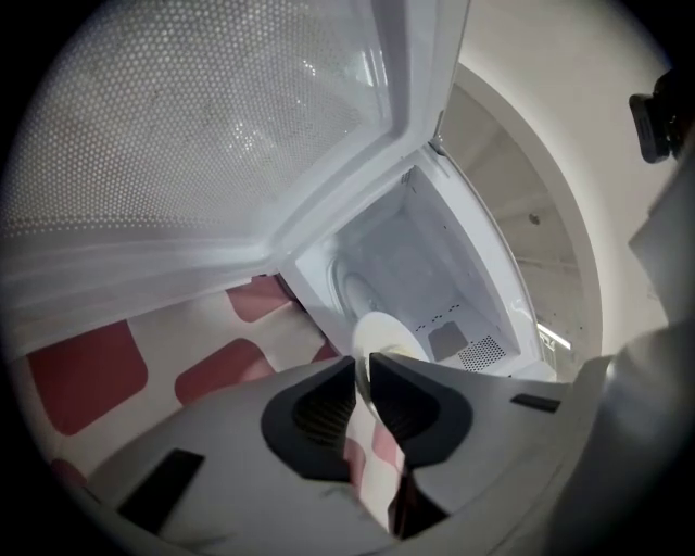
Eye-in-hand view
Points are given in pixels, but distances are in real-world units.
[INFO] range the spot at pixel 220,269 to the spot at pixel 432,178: 21.2 centimeters.
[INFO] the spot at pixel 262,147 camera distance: 6.2 centimeters.
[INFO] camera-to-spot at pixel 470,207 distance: 13.9 centimeters.
